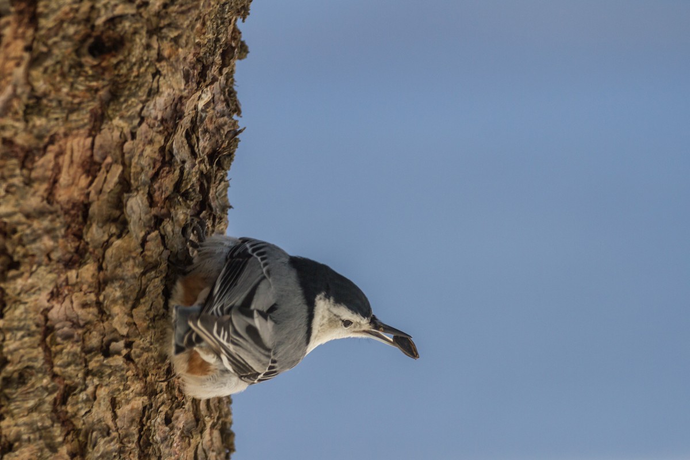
Can you tell me which is farther away, the bird or the surface at (62, 180)? -> the bird
the depth at the surface at (70, 390)? Round it. -> 12 inches
distance from the bird at pixel (261, 315) to the surface at (38, 329)? Round it. -> 3 inches
how far away is the surface at (27, 62) from the surface at (70, 390)
Round it. -> 5 inches
What's the z-distance of the surface at (38, 329) from the camera? Round it. -> 12 inches
